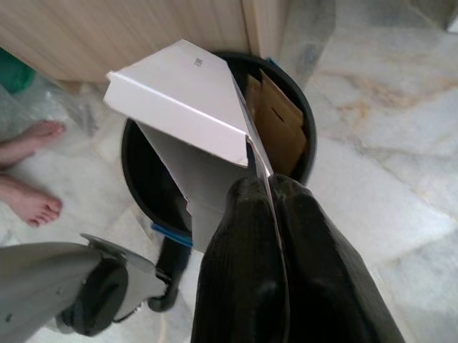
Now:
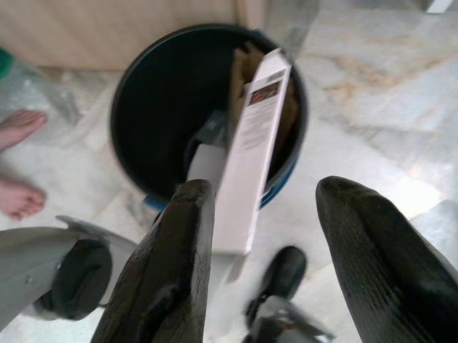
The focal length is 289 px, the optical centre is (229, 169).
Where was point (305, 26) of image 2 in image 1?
[320, 43]
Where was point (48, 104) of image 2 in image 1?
[66, 115]
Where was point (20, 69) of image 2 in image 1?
[41, 82]
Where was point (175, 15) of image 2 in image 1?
[188, 42]
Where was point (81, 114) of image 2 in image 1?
[98, 126]
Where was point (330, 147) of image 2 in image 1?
[341, 168]
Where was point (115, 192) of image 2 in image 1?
[127, 204]
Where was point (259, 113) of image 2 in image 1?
moved
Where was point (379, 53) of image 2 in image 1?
[396, 73]
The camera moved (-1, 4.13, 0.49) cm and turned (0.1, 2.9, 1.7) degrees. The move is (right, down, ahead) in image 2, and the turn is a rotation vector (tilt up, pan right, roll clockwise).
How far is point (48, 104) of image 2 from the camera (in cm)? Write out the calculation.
Match in image 1: (66, 115)
Lens distortion: small
With the camera's turn undone = (66, 115) rotated by (-0.1, -2.9, -1.7) degrees = (45, 119)
Shift in y = 119 - 104 = 15 px
Pixels from centre = 119 - 169 = -50 px
Depth = (focal length × move down - pixels from centre × move ahead) / shift = (289 × 4.13 - (-50) × 0.49) / 15 = (1193.57 - (-24.5)) / 15 = 1218.07 / 15 = 81.2 cm
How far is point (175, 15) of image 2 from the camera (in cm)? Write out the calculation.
Match in image 1: (188, 42)
Lens distortion: small
With the camera's turn undone = (188, 42) rotated by (-0.1, -2.9, -1.7) degrees = (169, 43)
Shift in y = 43 - 15 = 28 px
Pixels from centre = 43 - 169 = -126 px
Depth = (focal length × move down - pixels from centre × move ahead) / shift = (289 × 4.13 - (-126) × 0.49) / 28 = (1193.57 - (-61.74)) / 28 = 1255.31 / 28 = 44.8 cm
